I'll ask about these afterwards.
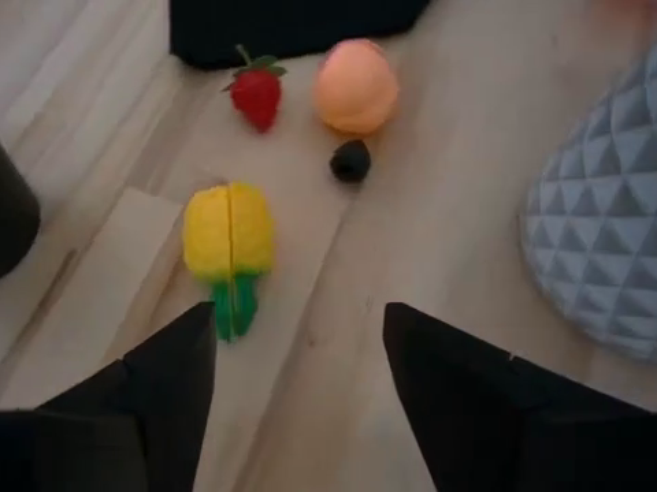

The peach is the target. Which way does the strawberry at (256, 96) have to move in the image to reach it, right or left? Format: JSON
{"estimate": "right"}
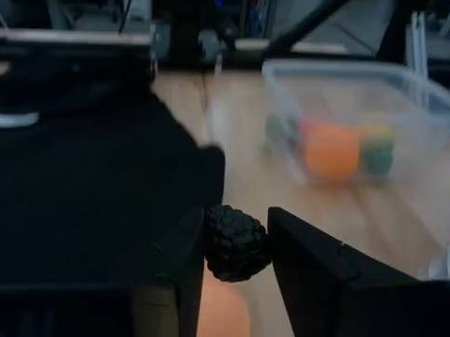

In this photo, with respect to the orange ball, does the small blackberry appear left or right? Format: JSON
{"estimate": "left"}
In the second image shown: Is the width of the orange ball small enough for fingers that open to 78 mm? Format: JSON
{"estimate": true}
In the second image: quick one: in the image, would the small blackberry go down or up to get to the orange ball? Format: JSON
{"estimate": "up"}
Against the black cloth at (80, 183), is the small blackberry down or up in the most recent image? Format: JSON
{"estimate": "down"}
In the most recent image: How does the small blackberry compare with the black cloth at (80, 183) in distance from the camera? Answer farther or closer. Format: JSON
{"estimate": "closer"}
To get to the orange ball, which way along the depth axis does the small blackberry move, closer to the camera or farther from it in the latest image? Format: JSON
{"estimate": "farther"}
